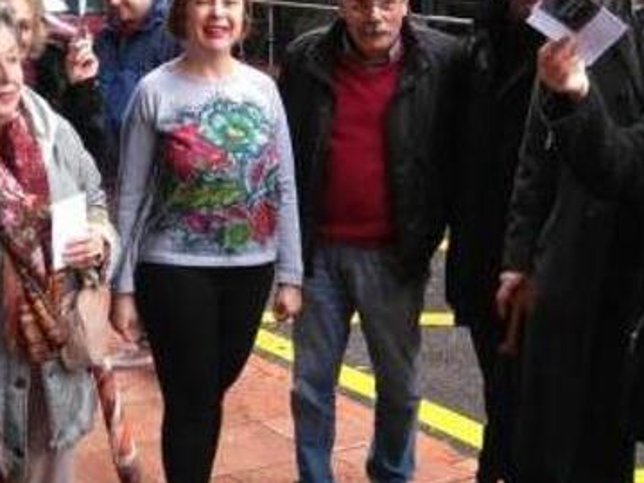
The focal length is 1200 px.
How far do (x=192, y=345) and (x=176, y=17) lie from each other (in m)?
0.88

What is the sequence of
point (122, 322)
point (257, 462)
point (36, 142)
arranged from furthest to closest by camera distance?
1. point (257, 462)
2. point (122, 322)
3. point (36, 142)

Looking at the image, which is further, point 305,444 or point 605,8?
point 305,444

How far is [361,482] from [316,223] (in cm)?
108

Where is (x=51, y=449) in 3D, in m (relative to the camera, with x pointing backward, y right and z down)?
(-2.86, -0.65, 0.50)

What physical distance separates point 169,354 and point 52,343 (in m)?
0.52

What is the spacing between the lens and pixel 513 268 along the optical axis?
315cm

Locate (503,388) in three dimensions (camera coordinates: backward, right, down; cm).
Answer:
(-329, 48, 39)

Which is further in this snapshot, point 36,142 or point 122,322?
point 122,322

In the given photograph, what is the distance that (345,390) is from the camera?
5.05 metres

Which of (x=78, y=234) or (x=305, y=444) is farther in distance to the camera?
(x=305, y=444)

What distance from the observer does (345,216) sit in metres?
3.42

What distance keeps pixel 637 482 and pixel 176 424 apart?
6.14 feet

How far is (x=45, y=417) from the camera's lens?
2837 millimetres

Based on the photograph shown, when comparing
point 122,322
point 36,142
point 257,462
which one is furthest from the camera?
point 257,462

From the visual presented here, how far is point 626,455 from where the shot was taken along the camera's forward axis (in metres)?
3.19

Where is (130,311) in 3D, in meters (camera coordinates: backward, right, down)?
(-3.28, -0.53, 0.19)

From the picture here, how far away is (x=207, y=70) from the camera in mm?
3197

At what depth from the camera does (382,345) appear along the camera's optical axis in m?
3.49

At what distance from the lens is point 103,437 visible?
4.43 metres

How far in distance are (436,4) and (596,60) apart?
874cm

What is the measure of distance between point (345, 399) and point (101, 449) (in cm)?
109

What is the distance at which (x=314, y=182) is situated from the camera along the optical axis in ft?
11.1
